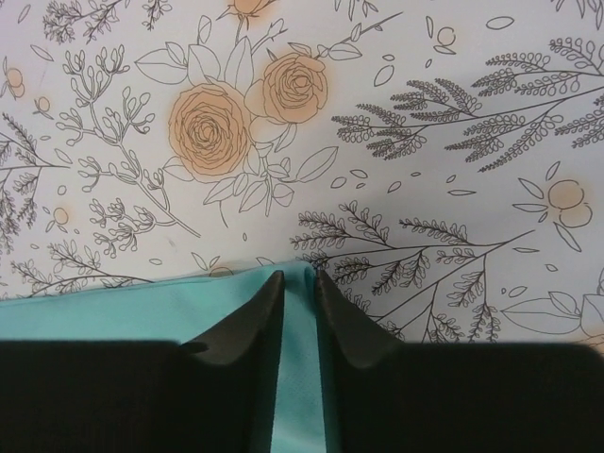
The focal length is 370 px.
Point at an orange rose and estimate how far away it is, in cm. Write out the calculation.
Position in the image: (290, 94)
Edges: (260, 79), (326, 99)
Size in the image = √((326 − 260)² + (99 − 79)²) = 69 px
Physical size ≈ 2.8 cm
Distance from the camera = focal length × physical size ÷ size in the image = 370 × 2.8 ÷ 69 = 15.0 cm
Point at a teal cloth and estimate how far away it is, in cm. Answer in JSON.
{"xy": [175, 310], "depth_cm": 17.9}
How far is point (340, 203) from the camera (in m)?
0.147
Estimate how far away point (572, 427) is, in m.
0.029
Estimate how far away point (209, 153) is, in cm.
15.8
